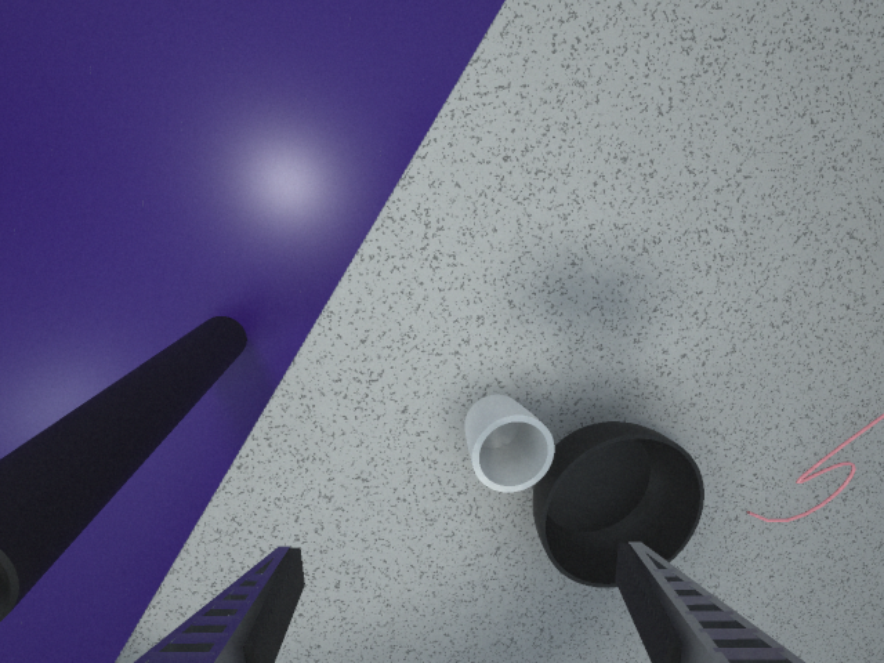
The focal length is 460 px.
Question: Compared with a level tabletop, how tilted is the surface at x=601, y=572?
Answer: 86°.

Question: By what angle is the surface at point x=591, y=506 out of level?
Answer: 0°.

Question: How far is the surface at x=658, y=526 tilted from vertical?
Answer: 15°.

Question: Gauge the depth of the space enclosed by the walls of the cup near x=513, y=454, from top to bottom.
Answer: 1.8 inches.

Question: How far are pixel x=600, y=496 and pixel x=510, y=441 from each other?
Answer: 3.9 inches.

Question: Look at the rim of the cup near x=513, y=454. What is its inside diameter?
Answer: 1.9 inches.

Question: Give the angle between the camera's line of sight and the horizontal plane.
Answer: 73°.

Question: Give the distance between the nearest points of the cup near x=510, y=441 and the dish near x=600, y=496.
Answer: 0.5 inches.

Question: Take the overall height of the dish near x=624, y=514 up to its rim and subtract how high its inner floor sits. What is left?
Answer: 1.8 inches.

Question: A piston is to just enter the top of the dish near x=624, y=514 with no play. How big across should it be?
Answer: 4.9 inches.

